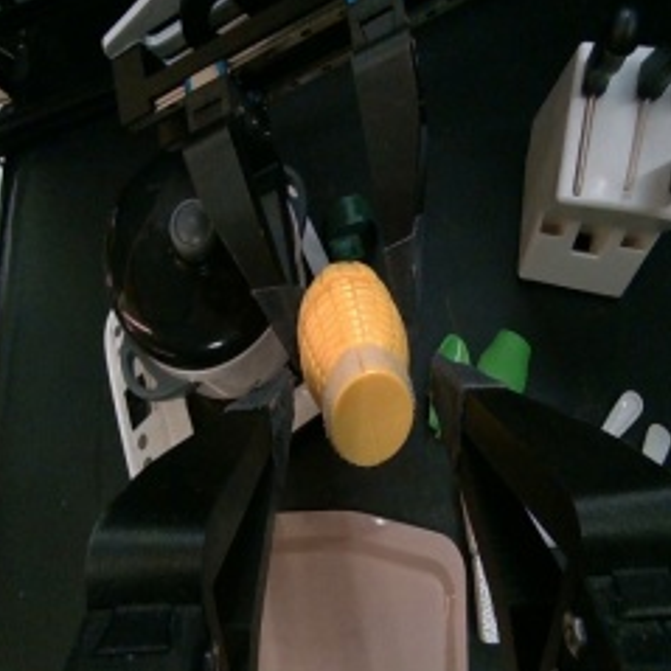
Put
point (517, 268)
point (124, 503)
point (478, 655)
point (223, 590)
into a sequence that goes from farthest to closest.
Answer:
point (517, 268), point (478, 655), point (223, 590), point (124, 503)

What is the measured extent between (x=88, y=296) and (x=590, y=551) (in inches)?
15.99

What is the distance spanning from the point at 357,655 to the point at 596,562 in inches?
8.52

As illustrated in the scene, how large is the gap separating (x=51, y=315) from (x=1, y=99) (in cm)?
22.2

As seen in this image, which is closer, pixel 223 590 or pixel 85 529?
pixel 223 590

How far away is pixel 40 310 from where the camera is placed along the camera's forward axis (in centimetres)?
38.3

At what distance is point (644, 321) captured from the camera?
0.996 ft

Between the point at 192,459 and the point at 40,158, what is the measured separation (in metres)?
0.482

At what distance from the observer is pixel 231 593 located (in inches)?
4.12

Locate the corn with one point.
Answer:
(355, 360)

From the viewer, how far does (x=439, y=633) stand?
0.252 meters

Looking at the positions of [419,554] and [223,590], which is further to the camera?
[419,554]

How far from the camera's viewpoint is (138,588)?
0.070 m

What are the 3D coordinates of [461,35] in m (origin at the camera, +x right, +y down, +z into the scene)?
(0.122, -0.218, 0.420)

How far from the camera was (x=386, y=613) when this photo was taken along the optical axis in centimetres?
26.0

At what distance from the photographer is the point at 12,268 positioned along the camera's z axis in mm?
404

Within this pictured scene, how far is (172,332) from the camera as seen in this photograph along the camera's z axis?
0.748 feet

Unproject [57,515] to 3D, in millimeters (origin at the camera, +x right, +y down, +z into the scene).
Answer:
(-197, 95, 314)
